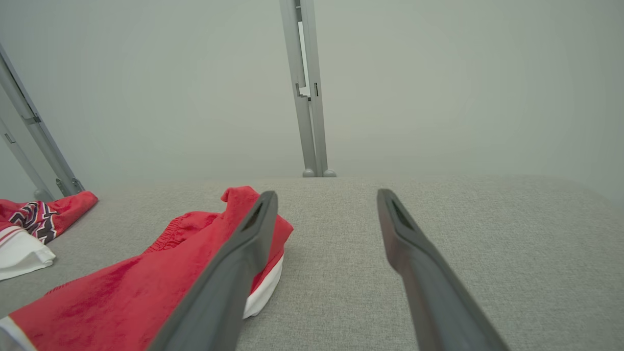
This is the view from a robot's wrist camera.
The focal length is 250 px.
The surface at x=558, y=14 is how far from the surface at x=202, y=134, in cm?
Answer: 95.8cm
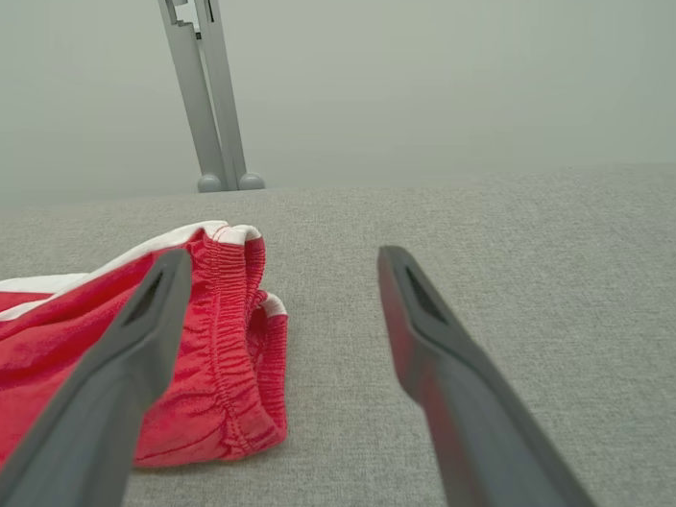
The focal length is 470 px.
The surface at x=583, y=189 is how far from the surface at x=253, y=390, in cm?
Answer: 31.9cm
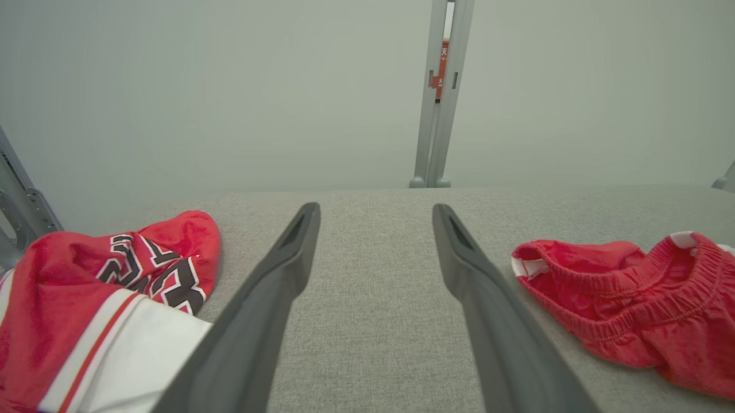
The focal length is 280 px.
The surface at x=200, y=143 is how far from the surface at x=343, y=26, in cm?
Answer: 41.4cm
